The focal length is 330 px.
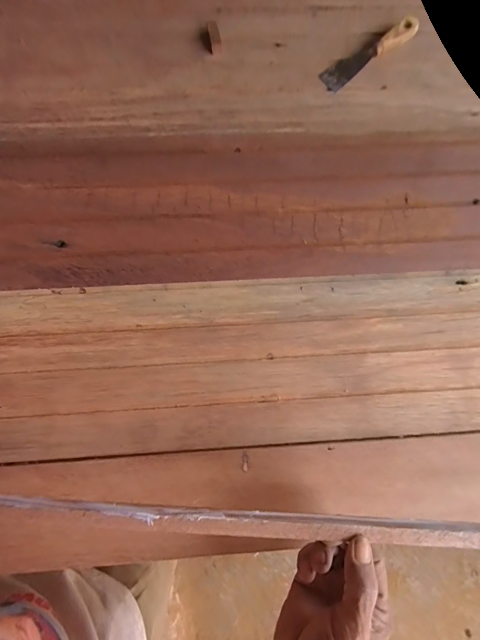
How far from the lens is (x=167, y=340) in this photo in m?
0.40

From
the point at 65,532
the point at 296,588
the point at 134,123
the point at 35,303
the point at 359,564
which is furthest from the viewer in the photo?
the point at 134,123

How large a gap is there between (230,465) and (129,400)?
138 millimetres

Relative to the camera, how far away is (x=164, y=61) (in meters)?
0.47

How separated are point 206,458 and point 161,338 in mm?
149

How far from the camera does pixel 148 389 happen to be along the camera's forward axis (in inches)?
15.29

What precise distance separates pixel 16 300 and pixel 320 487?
1.381ft

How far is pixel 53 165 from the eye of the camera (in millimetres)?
438

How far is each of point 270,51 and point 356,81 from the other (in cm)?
13.6

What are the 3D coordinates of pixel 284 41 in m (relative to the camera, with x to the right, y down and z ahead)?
(0.067, -0.424, 0.502)

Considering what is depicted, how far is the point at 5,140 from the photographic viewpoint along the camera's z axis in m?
0.45

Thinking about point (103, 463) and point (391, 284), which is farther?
point (391, 284)

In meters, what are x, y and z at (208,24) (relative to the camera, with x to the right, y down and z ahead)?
(-0.045, -0.427, 0.476)

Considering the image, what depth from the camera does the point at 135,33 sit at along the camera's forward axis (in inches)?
19.21

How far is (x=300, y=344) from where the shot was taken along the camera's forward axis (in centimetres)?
40.5

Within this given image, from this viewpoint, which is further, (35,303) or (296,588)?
(35,303)

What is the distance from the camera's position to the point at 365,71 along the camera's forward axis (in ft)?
1.59

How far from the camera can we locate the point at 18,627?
0.31 metres

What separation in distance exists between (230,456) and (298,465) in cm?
7.8

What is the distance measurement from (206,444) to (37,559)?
205 mm

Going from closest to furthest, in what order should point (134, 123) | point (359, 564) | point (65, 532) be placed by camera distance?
1. point (359, 564)
2. point (65, 532)
3. point (134, 123)

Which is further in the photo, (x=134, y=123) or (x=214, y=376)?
(x=134, y=123)

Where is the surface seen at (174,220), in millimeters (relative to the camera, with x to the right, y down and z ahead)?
(-85, -131, 432)
